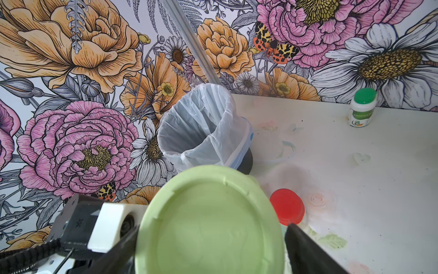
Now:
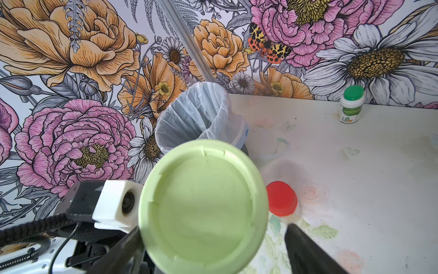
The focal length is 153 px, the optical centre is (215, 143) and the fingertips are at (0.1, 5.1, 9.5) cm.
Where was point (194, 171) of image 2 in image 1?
[200, 200]
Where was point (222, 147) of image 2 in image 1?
[231, 178]
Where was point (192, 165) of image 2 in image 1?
[197, 193]
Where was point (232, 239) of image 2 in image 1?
out of view
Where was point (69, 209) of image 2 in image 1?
[63, 235]
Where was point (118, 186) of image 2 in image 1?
[116, 211]
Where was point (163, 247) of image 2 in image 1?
out of view
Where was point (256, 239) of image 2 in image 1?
out of view
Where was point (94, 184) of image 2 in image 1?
[90, 206]
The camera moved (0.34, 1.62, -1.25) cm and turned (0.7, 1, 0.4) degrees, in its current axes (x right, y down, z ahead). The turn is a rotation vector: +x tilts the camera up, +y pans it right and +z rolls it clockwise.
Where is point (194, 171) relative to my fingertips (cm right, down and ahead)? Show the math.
Match in image 1: (200, 200)
Lens distortion: small
With the camera's turn undone = (200, 200) rotated by (-0.7, -1, -0.4) degrees = (198, 202)
Disparity in y = 202 - 171 = 31 px
Pixels from centre = 202 - 143 = 59 px
Depth = (focal length * move down - pixels from centre * move ahead) / disparity = (153 * 1.62 - 59 * (-1.25)) / 31 = (247.86 - (-73.75)) / 31 = 321.61 / 31 = 10.4 cm
Right of the camera = (x - centre x) * depth / focal length = (194 - 215) * 10.4 / 153 = -1.4 cm
Down from the camera = (y - centre y) * depth / focal length = (171 - 143) * 10.4 / 153 = 1.9 cm
Offset = (right, down, depth) - fingertips = (-1.4, 1.9, 10.4) - (0.1, 5.1, 9.5) = (-1.5, -3.2, 0.9) cm
Between the fingers? no
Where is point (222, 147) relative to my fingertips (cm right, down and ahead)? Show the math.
Match in image 1: (231, 178)
Lens distortion: small
With the camera's turn undone = (231, 178) rotated by (-0.7, -1, -0.4) degrees = (229, 180)
Disparity in y = 180 - 147 = 33 px
Pixels from centre = 180 - 143 = 37 px
Depth = (focal length * move down - pixels from centre * move ahead) / disparity = (153 * 1.62 - 37 * (-1.25)) / 33 = (247.86 - (-46.25)) / 33 = 294.11 / 33 = 8.9 cm
Right of the camera = (x - centre x) * depth / focal length = (222 - 215) * 8.9 / 153 = 0.4 cm
Down from the camera = (y - centre y) * depth / focal length = (147 - 143) * 8.9 / 153 = 0.2 cm
Offset = (right, down, depth) - fingertips = (0.4, 0.2, 8.9) - (0.1, 5.1, 9.5) = (0.3, -4.9, -0.6) cm
Between the fingers? no
